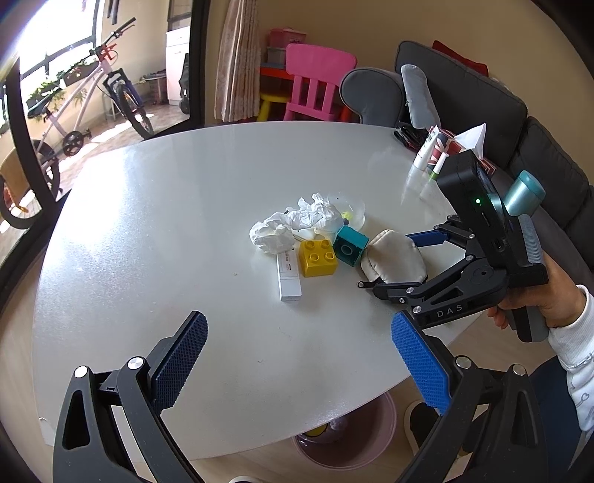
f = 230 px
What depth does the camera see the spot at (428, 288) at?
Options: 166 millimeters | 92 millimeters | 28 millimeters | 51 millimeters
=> 166 millimeters
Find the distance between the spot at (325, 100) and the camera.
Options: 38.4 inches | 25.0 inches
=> 38.4 inches
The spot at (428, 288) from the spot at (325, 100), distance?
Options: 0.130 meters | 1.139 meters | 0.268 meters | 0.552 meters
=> 1.139 meters
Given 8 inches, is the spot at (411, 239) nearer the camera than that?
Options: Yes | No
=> No
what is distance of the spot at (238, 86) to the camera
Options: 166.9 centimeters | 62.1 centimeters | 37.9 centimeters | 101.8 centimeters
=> 101.8 centimeters
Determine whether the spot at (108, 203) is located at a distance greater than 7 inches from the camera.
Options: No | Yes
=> Yes
